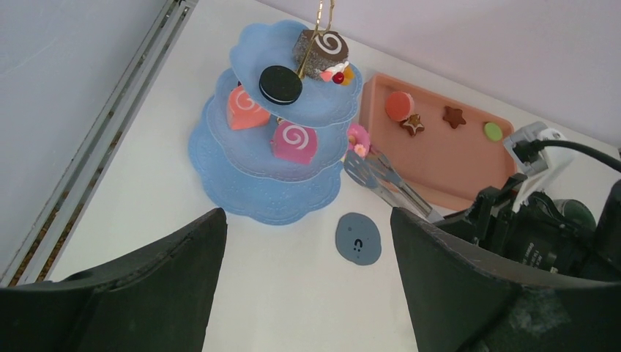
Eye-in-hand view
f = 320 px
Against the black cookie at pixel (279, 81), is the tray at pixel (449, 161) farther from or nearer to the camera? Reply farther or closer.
Farther
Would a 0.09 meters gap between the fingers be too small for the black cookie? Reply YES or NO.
NO
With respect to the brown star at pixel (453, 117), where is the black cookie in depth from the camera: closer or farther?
Closer
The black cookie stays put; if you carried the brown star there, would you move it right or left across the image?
Left
